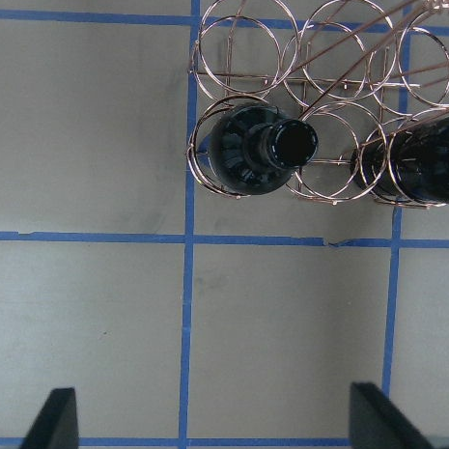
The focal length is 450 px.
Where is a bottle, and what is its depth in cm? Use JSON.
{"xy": [259, 147], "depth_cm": 27.1}
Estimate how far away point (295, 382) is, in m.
0.523
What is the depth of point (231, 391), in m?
0.521
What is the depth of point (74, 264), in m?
0.502
